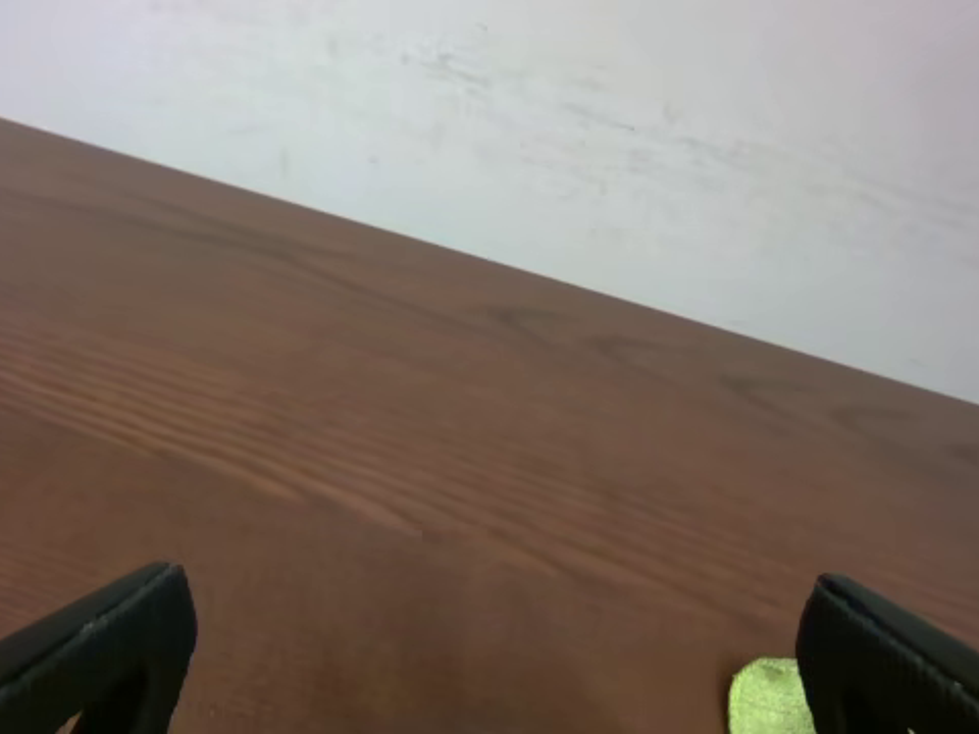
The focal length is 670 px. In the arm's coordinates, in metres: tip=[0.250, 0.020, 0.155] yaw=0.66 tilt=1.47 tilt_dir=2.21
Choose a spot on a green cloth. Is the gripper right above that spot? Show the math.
Green cloth: at (765, 696)
Going straight down, the gripper lands: below the image
Offset right in the image: about 0.167 m
Offset up in the image: about 0.109 m
Image right, in the arm's axes = (cos(yaw), sin(yaw)) = (cos(0.66), sin(0.66)) = (0.790, 0.613)
Image up, in the arm's axes = (-sin(yaw), cos(yaw)) = (-0.613, 0.790)
Move = offset right * image right + offset up * image up = 0.167 * (0.790, 0.613) + 0.109 * (-0.613, 0.790) = (0.065, 0.188) m
New position = tip + move = (0.250, 0.020) + (0.065, 0.188) = (0.315, 0.208) m
Length of the move = sqrt(0.065^2 + 0.188^2) = 0.199 m
Lined up (within 0.02 m)? 0.199 >= 0.02, so no
